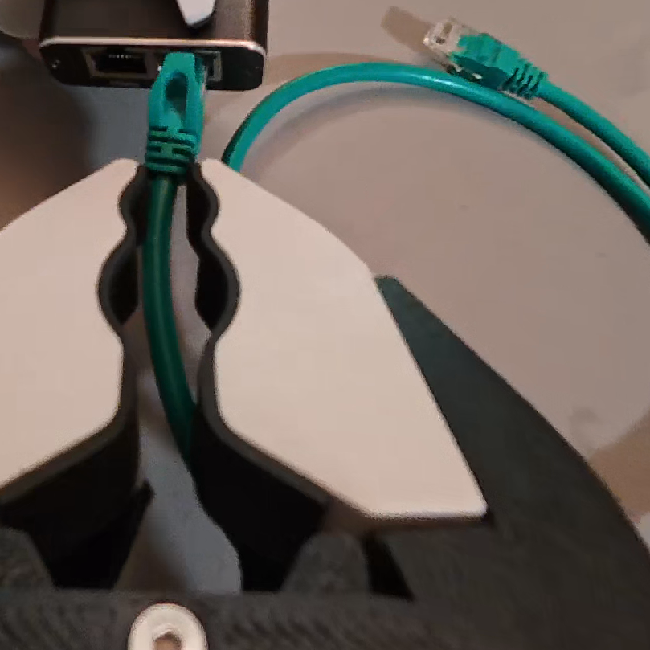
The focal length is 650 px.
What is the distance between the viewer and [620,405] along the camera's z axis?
0.211m

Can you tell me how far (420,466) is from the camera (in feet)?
0.255

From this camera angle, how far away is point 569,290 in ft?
0.715

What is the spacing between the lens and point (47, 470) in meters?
0.067

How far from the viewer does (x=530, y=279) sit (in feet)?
0.704

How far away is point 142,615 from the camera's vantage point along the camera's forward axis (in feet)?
0.184

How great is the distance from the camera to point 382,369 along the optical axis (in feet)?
0.285
